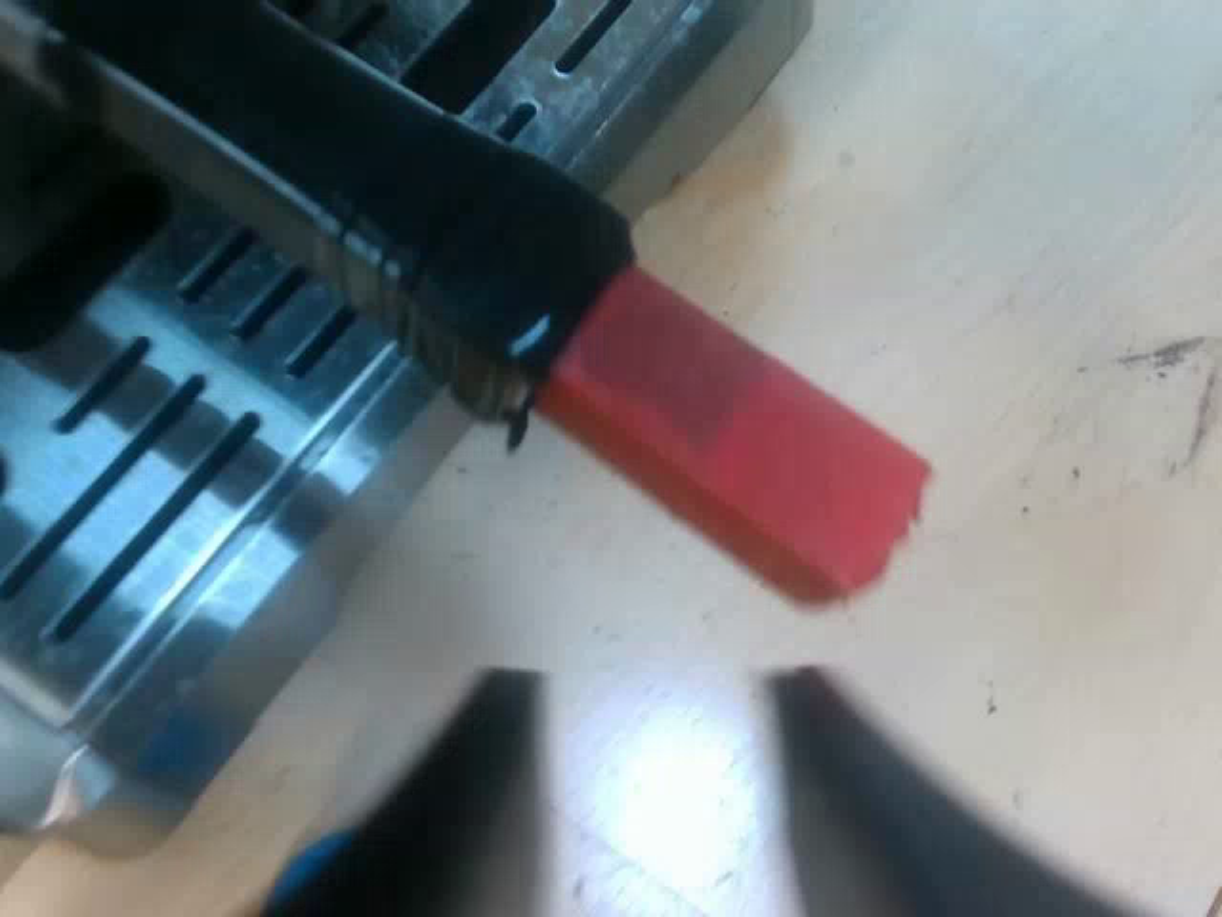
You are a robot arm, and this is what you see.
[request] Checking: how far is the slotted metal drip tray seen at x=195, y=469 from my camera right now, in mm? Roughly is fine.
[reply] 267 millimetres.
